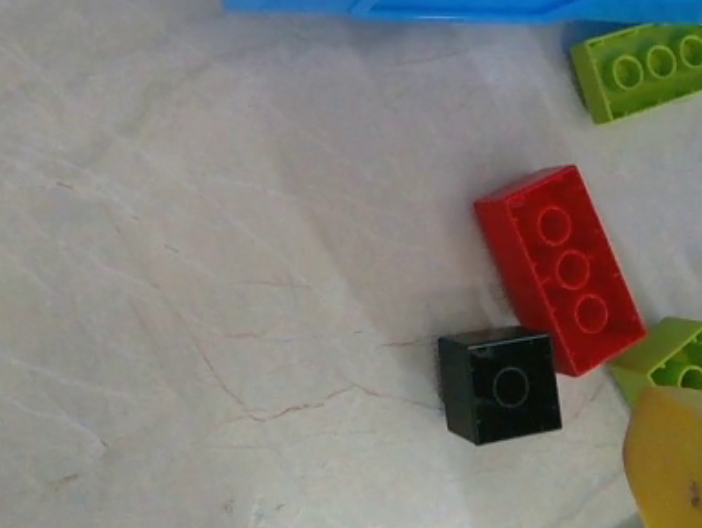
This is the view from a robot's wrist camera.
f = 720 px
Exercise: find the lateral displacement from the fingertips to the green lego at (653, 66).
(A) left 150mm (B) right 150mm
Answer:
(B) right 150mm
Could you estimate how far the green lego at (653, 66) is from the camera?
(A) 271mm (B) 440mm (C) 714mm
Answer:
(A) 271mm
